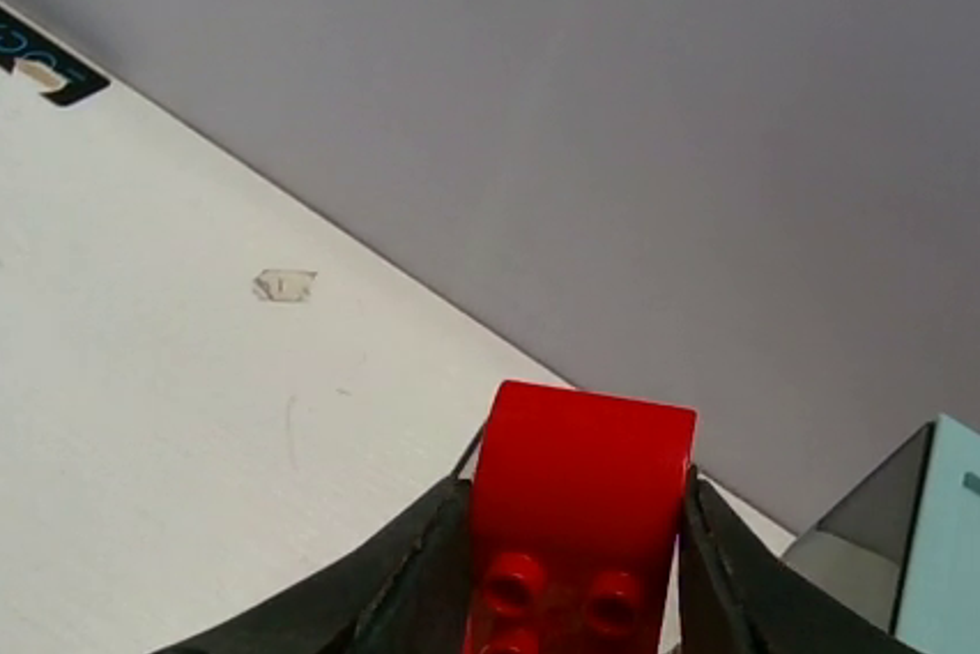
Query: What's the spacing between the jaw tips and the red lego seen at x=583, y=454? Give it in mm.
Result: 16 millimeters
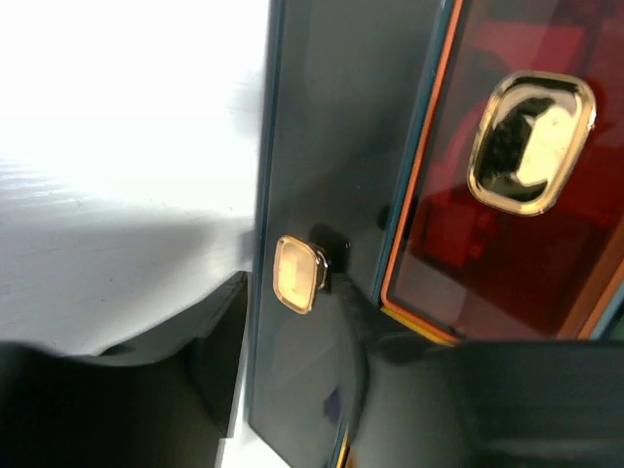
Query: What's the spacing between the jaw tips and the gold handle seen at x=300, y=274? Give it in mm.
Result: 36 millimeters
